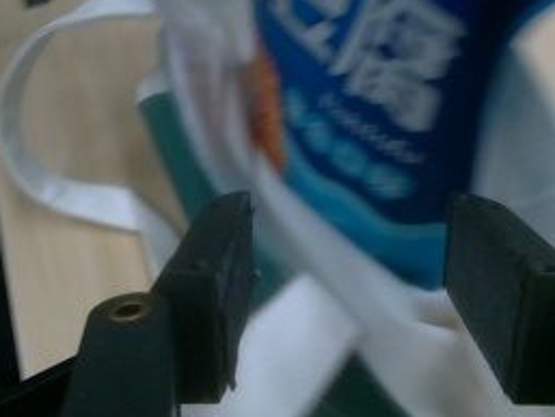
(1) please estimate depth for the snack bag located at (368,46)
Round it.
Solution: 5 in
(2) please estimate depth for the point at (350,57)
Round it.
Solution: 6 in
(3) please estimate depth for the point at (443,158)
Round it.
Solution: 6 in
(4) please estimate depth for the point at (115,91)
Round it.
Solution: 13 in
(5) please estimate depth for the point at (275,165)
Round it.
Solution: 8 in
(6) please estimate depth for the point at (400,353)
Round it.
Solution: 7 in
